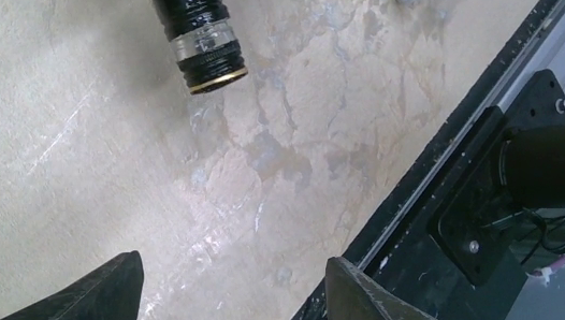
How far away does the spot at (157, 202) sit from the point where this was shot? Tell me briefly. Roughly 24.5cm from the viewpoint.
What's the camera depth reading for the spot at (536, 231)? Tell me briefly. Close to 39.1cm.
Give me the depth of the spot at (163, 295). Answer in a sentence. That's 24.2cm.
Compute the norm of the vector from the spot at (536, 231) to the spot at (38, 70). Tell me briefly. Straight line: 38.4cm.
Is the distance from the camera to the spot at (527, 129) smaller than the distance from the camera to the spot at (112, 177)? No.
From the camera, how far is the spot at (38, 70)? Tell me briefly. 22.0cm.
